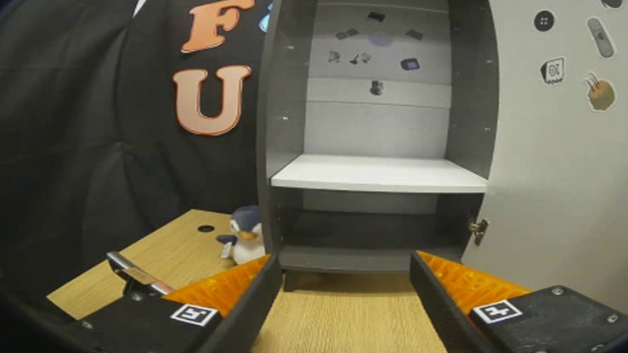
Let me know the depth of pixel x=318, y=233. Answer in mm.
It's roughly 634 mm from the lens.

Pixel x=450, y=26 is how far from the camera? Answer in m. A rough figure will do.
Close to 0.59 m.

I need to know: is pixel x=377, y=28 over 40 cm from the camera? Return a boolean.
True

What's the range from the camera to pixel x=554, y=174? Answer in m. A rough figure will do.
It's about 0.22 m away.

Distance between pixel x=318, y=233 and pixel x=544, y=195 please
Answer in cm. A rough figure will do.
The distance is about 49 cm.

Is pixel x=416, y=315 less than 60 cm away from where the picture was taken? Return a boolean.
True

